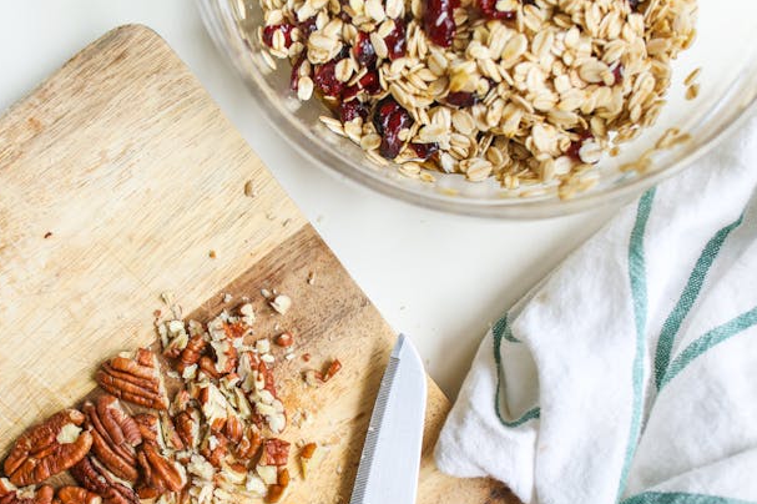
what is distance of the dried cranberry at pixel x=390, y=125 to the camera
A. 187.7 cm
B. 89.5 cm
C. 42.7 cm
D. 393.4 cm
C
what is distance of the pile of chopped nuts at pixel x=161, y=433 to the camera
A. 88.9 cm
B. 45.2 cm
B
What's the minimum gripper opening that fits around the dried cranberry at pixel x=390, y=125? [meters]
0.012 m
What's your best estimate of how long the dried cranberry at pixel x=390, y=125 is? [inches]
0.8 in
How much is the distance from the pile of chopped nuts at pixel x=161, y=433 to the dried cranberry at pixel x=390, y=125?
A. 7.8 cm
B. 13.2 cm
B
